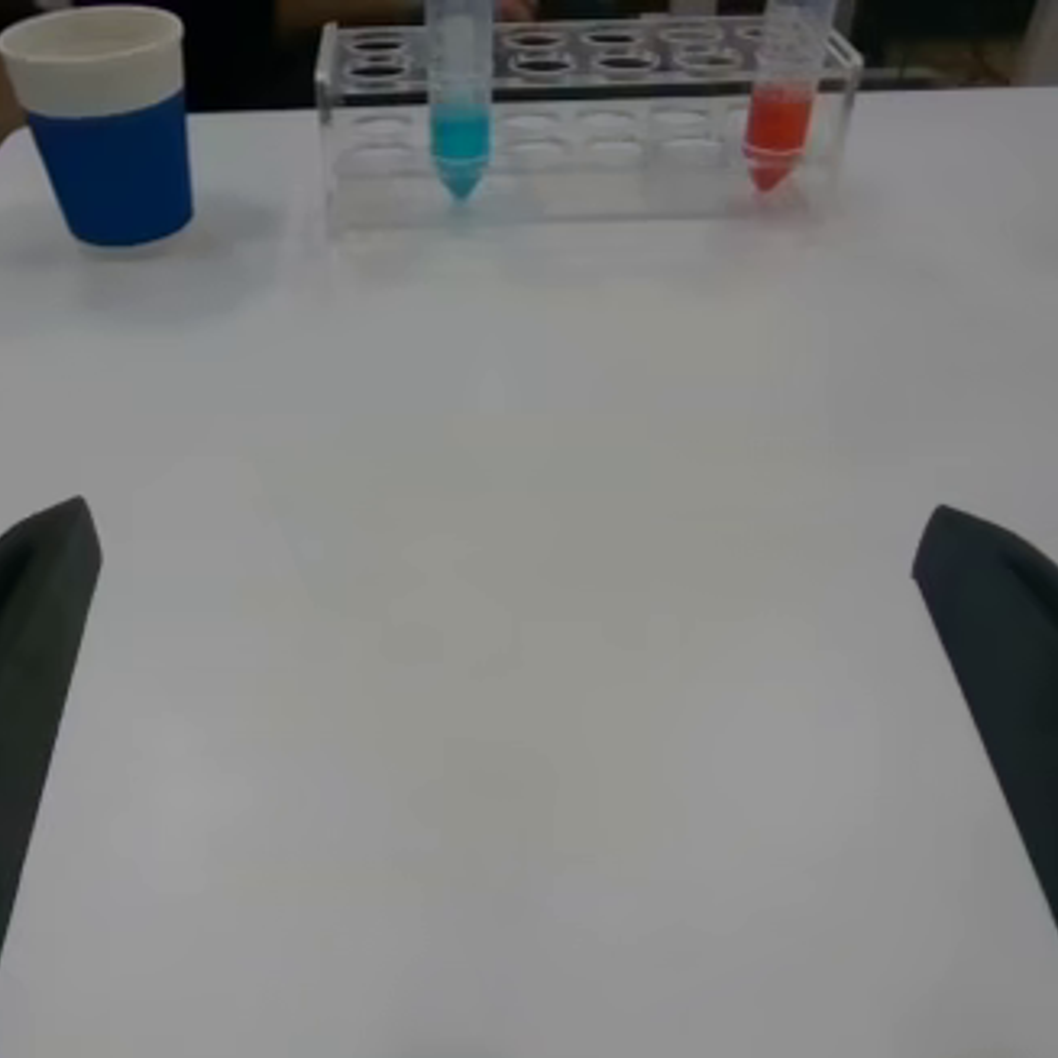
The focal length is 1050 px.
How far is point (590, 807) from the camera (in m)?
0.26
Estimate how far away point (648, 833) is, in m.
0.26
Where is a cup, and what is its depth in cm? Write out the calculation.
Location: (95, 59)
Edge pixels: (35, 131), (187, 123)
Size in the image = √((187 − 35)² + (131 − 123)²) = 152 px
Physical size ≈ 6.4 cm
Depth = focal length × physical size ÷ size in the image = 1050 × 6.4 ÷ 152 = 44.2 cm
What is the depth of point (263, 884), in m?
0.25
